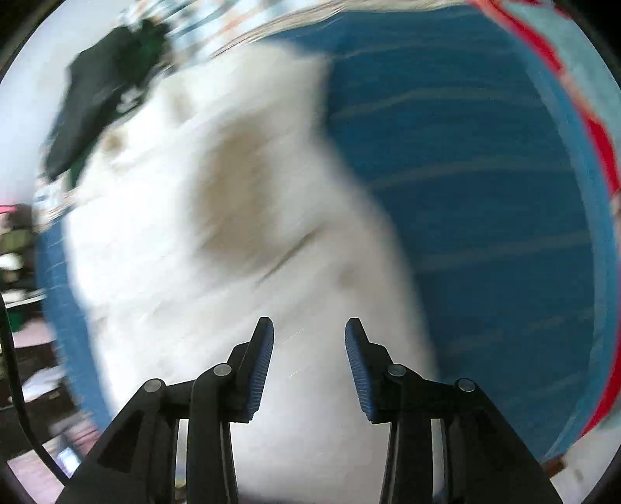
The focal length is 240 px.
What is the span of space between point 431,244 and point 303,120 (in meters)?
0.12

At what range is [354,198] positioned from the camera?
0.15 meters

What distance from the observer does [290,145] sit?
150 mm

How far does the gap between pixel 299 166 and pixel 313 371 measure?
0.460ft

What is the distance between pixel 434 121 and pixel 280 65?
5.09 inches

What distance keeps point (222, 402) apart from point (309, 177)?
0.14 metres

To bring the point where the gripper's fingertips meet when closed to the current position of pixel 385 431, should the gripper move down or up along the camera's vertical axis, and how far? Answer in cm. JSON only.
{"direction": "down", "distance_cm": 8.5}

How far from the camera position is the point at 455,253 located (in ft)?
0.44

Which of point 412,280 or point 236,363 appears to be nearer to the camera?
point 236,363

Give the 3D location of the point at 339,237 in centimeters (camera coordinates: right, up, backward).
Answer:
(1.8, 2.1, -15.1)

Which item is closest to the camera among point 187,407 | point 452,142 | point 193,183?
point 187,407

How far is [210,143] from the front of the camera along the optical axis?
0.538 ft

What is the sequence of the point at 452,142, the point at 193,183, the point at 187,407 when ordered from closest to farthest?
the point at 187,407, the point at 452,142, the point at 193,183

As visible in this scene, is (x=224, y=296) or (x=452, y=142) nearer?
(x=452, y=142)

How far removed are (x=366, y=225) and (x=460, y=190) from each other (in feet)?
0.23

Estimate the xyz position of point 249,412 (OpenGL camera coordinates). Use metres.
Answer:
(-0.019, -0.044, -0.063)

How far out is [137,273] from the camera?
0.653 ft

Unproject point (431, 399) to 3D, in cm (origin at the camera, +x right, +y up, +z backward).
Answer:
(3.8, -4.0, -6.0)

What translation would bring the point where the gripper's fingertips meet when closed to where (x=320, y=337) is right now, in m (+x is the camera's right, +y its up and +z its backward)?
(0.005, -0.007, -0.025)

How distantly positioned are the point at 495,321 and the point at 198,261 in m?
0.23

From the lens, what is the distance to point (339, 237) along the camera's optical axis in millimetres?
151

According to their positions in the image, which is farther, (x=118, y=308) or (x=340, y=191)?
(x=118, y=308)

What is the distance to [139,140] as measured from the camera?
0.609ft

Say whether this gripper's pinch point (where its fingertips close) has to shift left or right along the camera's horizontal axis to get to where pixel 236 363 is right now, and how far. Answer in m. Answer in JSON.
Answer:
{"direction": "left", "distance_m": 0.028}

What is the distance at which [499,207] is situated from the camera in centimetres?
12.2

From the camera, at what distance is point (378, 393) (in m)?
0.07

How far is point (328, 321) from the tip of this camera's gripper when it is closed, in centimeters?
2.6
